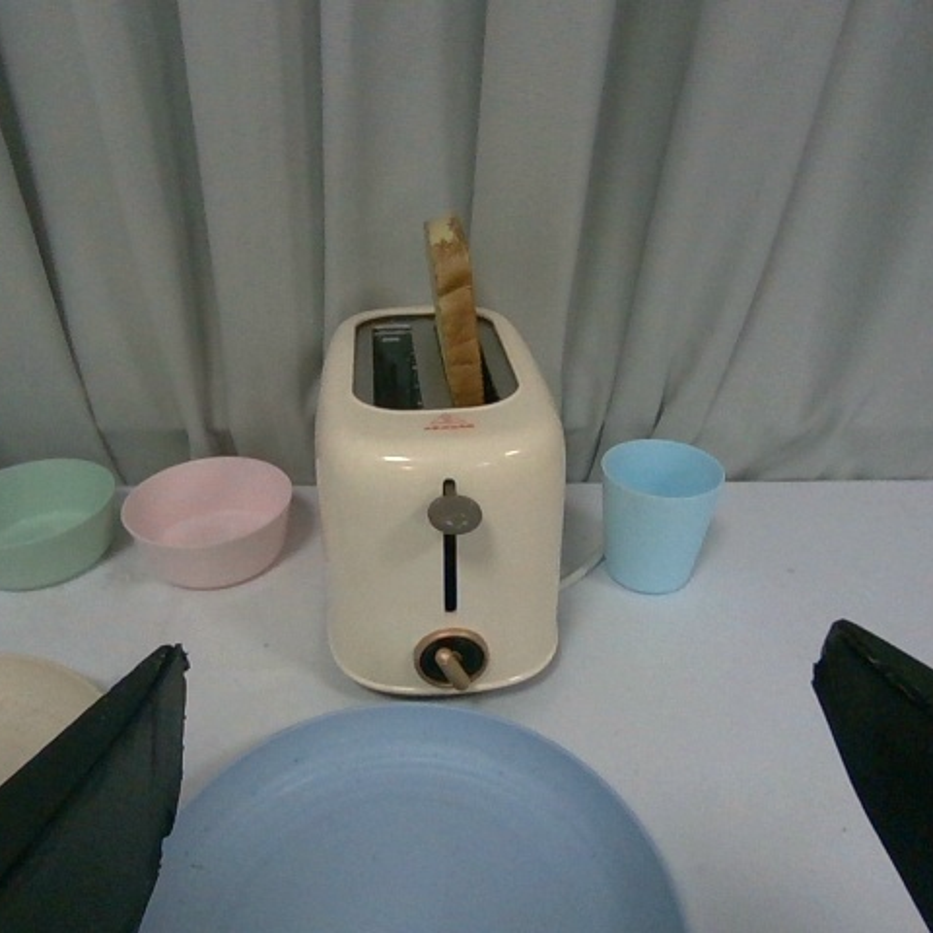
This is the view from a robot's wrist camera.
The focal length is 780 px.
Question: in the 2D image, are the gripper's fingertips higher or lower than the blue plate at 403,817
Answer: In the 2D image, the gripper's fingertips appear higher than the blue plate at 403,817.

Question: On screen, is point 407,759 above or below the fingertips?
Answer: Point 407,759 appears below the fingertips in the photo.

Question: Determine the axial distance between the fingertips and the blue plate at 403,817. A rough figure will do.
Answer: Something like 16 cm.

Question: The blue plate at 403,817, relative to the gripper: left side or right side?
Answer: Left, that's it.

